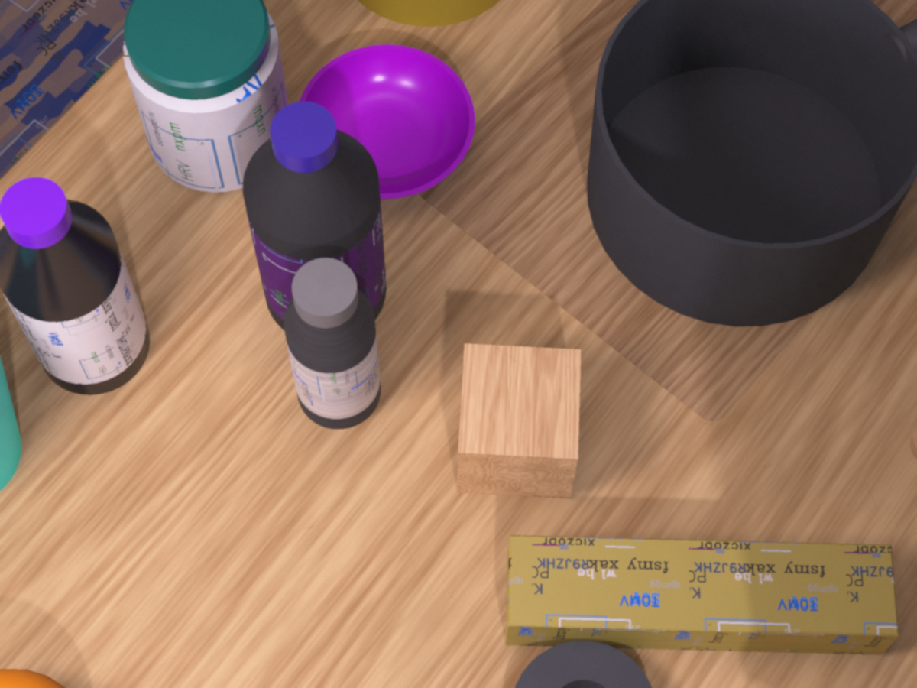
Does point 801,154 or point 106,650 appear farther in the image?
point 801,154

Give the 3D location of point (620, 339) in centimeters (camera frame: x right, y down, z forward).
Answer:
(8.6, -0.3, 92.8)

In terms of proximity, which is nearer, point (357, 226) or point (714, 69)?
point (357, 226)

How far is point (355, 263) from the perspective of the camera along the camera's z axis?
855 mm

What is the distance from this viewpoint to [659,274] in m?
0.908

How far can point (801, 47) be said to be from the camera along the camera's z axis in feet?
3.158

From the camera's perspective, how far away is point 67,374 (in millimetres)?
890

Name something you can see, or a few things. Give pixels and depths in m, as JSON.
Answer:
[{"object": "bowl", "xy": [399, 113], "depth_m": 0.980}]

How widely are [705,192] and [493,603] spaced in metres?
0.261

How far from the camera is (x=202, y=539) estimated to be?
881mm

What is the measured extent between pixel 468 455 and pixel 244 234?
0.657 feet

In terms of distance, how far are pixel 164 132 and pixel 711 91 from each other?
308 mm

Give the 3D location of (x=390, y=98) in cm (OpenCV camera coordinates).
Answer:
(-3.9, -13.9, 98.4)

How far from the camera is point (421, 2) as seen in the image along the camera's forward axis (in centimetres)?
98.9

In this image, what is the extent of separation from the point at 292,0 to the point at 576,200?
21.0 centimetres

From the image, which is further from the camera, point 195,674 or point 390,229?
point 390,229

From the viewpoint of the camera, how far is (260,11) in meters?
0.884

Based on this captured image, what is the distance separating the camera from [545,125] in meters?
0.982
